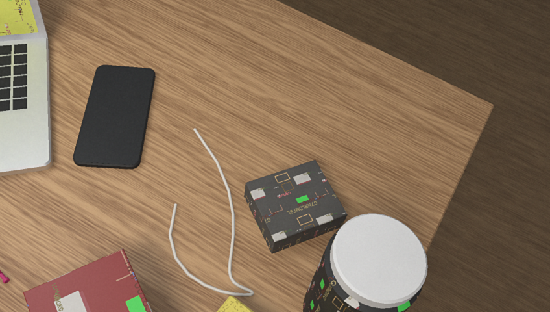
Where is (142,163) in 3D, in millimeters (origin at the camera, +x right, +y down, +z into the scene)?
(-156, 9, 619)

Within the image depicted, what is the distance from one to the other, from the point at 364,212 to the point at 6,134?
0.42 m

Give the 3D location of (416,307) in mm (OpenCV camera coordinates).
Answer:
(366, 389, 1359)

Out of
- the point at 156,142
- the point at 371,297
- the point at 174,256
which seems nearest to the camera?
the point at 371,297

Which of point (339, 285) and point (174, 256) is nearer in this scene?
point (339, 285)

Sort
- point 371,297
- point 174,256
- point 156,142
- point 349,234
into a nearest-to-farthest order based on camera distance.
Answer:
point 371,297 < point 349,234 < point 174,256 < point 156,142

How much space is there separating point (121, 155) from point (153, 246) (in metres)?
0.12

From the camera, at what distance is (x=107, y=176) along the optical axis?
60.4cm

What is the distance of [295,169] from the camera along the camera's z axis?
0.60 metres

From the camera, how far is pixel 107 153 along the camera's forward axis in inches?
24.10

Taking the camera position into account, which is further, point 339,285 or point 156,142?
point 156,142

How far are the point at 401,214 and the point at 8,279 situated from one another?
427 millimetres

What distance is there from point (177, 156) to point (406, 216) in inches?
11.04

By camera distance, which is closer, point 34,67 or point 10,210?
point 10,210

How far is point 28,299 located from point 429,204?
0.44 meters

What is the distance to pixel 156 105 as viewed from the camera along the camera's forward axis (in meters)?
0.67

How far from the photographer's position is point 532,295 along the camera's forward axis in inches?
55.67

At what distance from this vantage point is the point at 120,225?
571mm

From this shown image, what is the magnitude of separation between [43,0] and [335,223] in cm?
53.0

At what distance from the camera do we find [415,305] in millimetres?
1360

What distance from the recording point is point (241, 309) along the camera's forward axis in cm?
49.3

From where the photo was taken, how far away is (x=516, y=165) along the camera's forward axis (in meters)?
1.67

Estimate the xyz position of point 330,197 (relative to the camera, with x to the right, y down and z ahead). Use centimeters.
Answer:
(6.1, 4.6, 58.4)
